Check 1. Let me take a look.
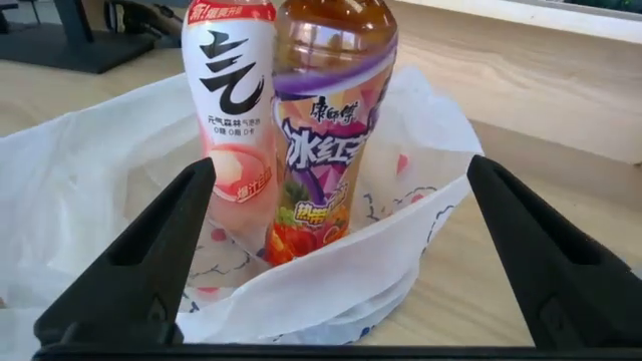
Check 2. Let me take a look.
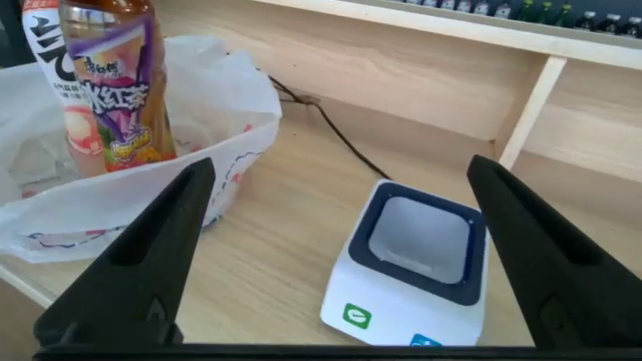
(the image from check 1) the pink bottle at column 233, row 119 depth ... 21 centimetres
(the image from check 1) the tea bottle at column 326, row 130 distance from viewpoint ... 16 centimetres
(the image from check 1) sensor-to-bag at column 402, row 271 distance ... 22 centimetres
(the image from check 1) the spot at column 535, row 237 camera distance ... 8 centimetres
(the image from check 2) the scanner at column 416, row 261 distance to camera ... 22 centimetres
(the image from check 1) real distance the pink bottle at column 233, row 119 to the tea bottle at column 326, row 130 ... 8 centimetres
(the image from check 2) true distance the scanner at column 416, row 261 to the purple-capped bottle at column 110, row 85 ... 24 centimetres
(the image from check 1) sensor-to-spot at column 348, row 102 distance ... 15 centimetres
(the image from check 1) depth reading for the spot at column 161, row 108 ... 28 centimetres
